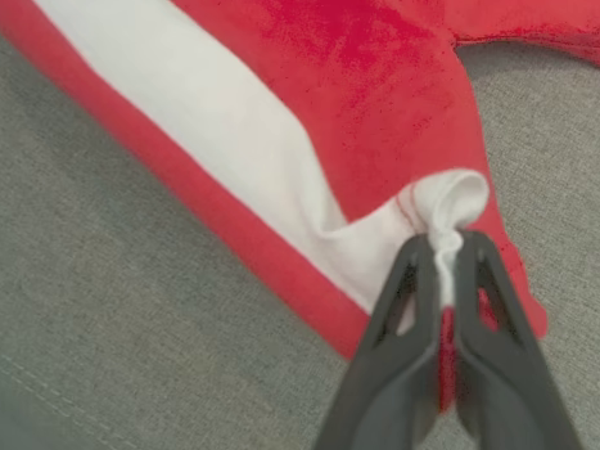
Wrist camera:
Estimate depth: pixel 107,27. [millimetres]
roughly 162 millimetres
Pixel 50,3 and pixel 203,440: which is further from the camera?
pixel 203,440
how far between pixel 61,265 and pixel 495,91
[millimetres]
roughly 203 millimetres
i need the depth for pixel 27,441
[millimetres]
roughly 287 millimetres
